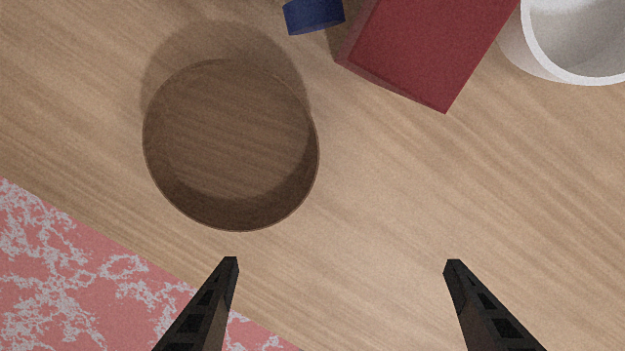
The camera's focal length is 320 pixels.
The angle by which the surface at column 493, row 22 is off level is 0°.
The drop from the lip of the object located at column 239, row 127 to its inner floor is 1.7 cm.
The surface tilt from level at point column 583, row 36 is 0°.
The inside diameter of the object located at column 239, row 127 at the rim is 10.9 cm.
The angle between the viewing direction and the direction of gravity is 19°.
